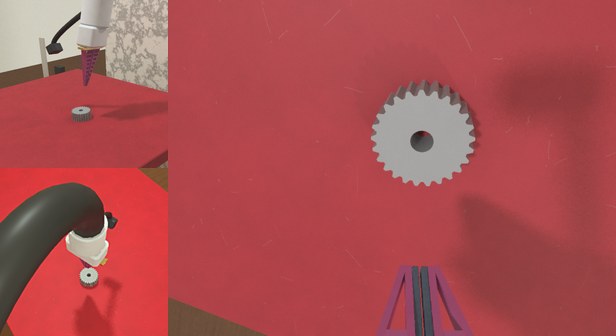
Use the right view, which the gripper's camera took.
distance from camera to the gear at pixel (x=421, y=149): 173 mm
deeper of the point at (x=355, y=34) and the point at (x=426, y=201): the point at (x=426, y=201)
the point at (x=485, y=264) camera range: 229 mm
